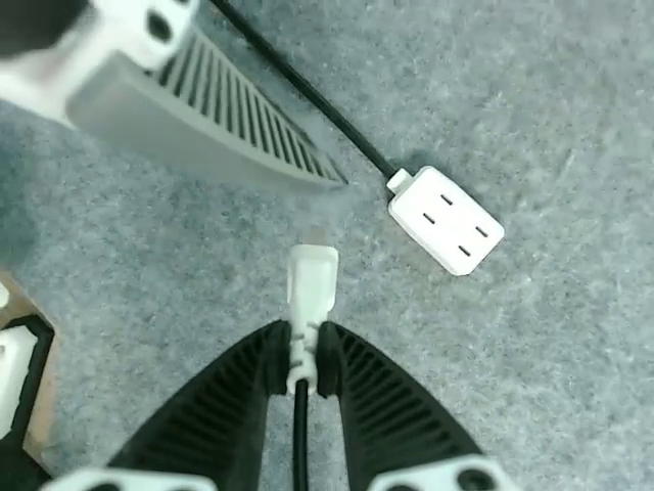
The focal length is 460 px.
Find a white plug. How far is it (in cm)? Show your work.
Position in the image: (430, 207)
Edge pixels: (394, 174), (484, 257)
Span in pixels = √((484 − 394)² + (257 − 174)²) = 122 px
Real span ≈ 5.6 cm
Distance from the camera = focal length × real span / span in pixels = 460 × 5.6 / 122 = 21.1 cm
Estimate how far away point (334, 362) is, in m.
0.114
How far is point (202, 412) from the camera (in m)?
0.091
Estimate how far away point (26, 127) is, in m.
0.215
